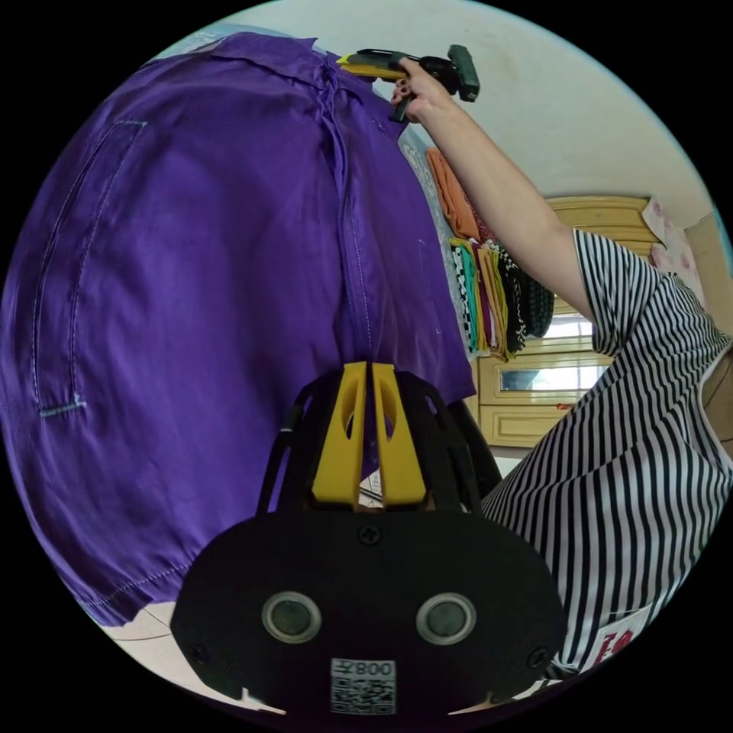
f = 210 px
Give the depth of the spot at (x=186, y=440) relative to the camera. 87 millimeters
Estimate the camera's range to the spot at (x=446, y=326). 374 millimeters
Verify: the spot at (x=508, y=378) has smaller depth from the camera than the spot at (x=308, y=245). no
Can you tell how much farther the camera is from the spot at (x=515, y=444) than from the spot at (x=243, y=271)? 1403 millimeters
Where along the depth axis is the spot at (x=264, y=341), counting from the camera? 130 millimeters
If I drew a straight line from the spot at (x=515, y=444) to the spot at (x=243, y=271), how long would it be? 2060 millimeters
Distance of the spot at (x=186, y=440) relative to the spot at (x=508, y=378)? 1870 millimeters
